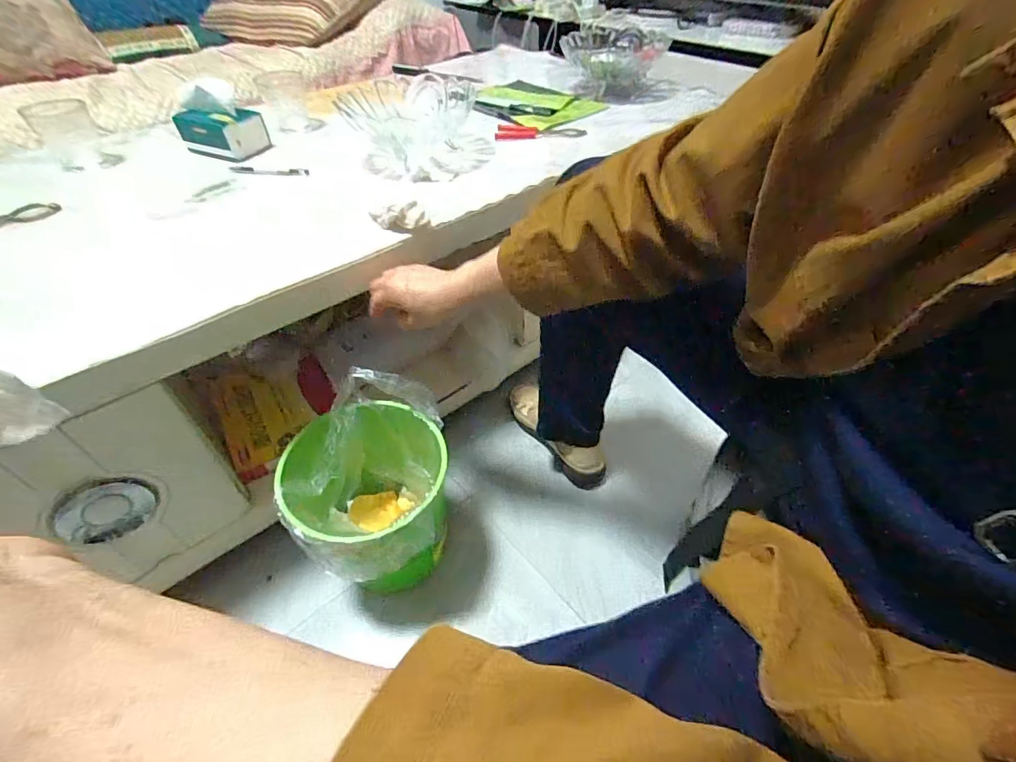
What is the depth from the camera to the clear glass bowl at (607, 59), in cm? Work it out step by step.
Edge pixels: (560, 46), (668, 46)
Physical span parallel to the image plane ≈ 23.9 cm
Apparent span = 668 − 560 = 108 px
Focal length ≈ 460 px
Depth = focal length × physical span ÷ apparent span = 460 × 23.9 ÷ 108 = 101.8 cm
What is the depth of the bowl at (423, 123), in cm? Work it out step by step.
Edge pixels: (334, 105), (472, 105)
Physical span parallel to the image plane ≈ 24.1 cm
Apparent span = 472 − 334 = 138 px
Depth = focal length × physical span ÷ apparent span = 460 × 24.1 ÷ 138 = 80.3 cm
